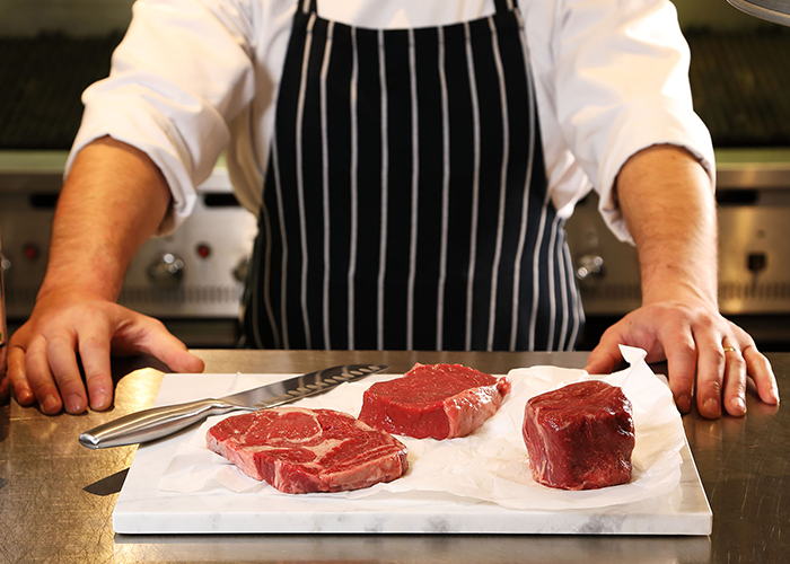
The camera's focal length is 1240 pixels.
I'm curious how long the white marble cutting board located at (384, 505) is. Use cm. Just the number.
37

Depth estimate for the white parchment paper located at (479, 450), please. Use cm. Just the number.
87

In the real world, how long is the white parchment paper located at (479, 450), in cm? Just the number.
35

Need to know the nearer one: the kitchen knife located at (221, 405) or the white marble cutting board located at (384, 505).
white marble cutting board

